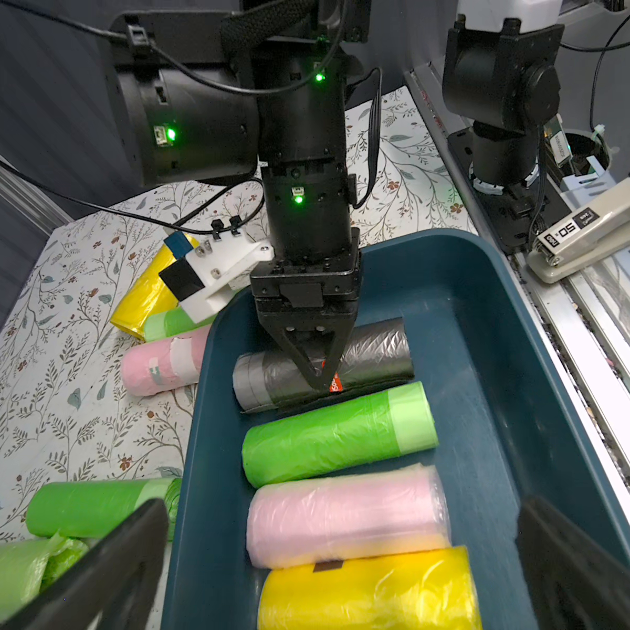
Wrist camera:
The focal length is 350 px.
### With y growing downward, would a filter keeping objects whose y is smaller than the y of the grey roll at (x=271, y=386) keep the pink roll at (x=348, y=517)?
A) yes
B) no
B

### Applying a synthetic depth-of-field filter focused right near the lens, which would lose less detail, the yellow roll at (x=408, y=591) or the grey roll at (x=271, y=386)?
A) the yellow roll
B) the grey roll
A

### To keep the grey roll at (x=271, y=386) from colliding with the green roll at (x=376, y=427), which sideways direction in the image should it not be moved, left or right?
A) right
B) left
A

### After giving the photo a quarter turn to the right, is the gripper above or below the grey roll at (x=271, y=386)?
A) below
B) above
A

